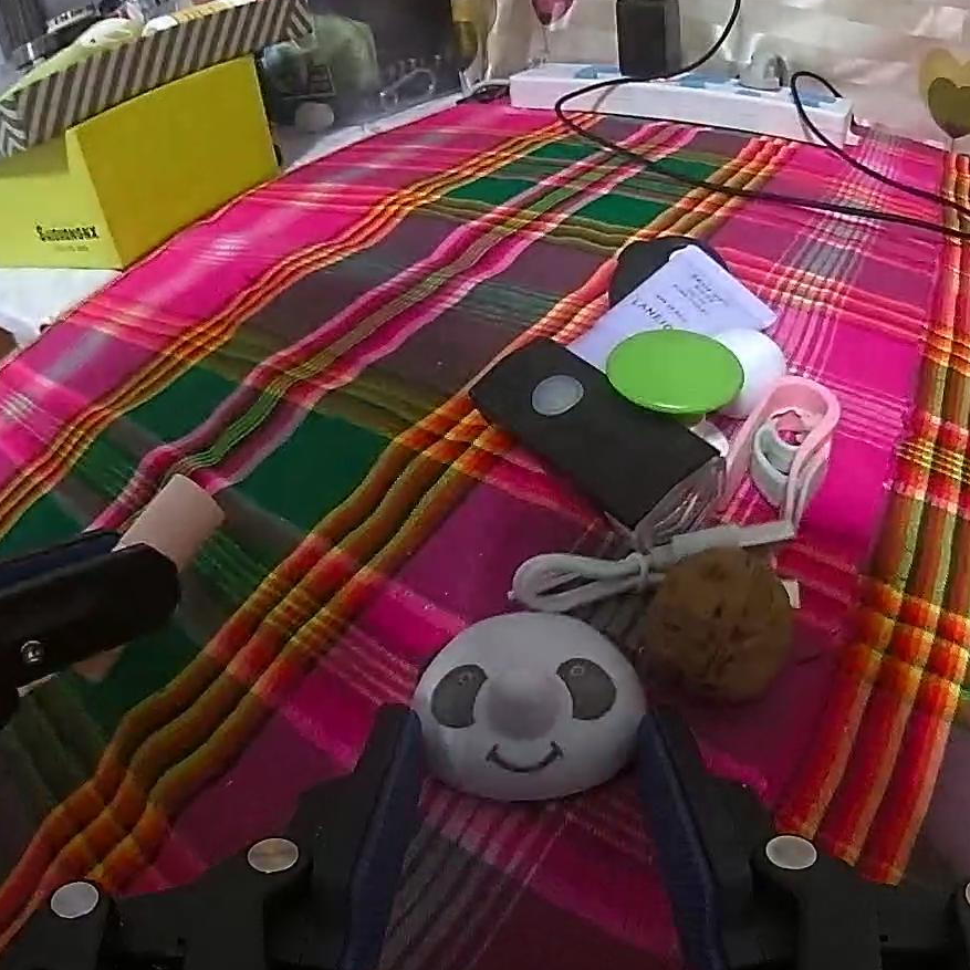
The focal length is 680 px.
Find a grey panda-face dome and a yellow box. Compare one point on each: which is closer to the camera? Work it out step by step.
Grey panda-face dome: at (530, 720), depth ≈ 11.9 cm
Yellow box: at (132, 167), depth ≈ 29.8 cm
Depths: 11.9 < 29.8
Closer to the camera: grey panda-face dome
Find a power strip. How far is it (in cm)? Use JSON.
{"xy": [685, 90], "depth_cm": 38.4}
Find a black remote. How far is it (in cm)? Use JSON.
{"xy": [596, 438], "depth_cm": 15.2}
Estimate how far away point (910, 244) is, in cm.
26.2
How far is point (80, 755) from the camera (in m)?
0.133
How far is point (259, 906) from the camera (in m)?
0.067
